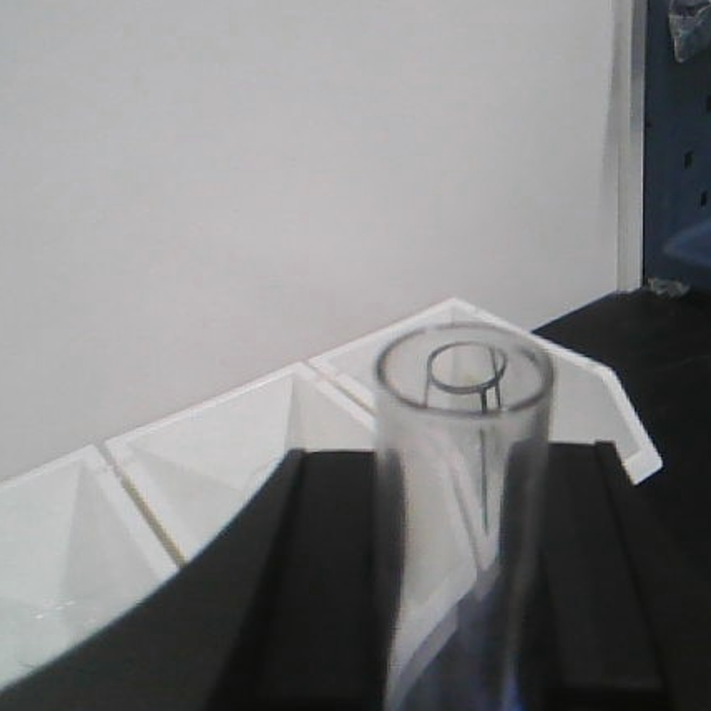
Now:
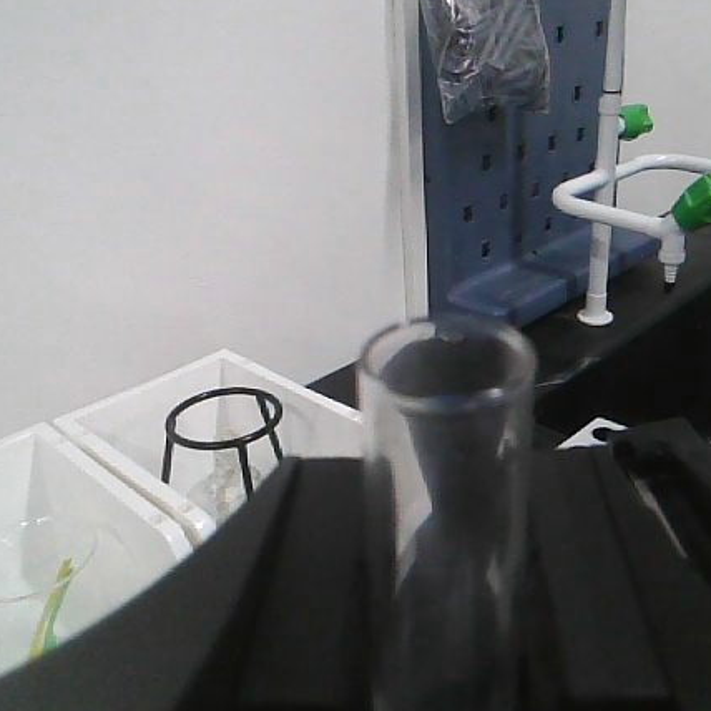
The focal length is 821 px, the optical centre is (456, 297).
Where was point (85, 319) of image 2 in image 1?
[325, 266]
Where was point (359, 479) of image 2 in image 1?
on the gripper
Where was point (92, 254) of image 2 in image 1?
[332, 203]
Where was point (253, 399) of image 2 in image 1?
[483, 349]
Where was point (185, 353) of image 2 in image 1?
[410, 299]
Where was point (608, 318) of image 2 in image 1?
out of view
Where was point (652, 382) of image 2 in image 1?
out of view
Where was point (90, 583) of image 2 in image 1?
hidden
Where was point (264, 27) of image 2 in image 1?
out of view
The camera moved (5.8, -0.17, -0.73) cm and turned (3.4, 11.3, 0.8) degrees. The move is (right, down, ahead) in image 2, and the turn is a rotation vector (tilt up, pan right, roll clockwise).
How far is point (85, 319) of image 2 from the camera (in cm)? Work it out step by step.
Same point in image 1: (325, 266)
Lens distortion: small
With the camera's turn undone = (325, 266) rotated by (-3.4, -11.3, -0.8) degrees = (151, 318)
Shift in x = 151 - 85 = 66 px
Pixels from centre = 151 - 456 = -305 px
Depth = (focal length × move right - pixels from centre × move ahead) / shift = (821 × 5.8 - (-305) × (-0.73)) / 66 = (4761.8 - 222.65) / 66 = 4539.15 / 66 = 68.8 cm
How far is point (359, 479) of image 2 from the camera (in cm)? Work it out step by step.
Same point in image 1: it moves with the camera, so can't triangulate
Depth ≈ 10.2 cm
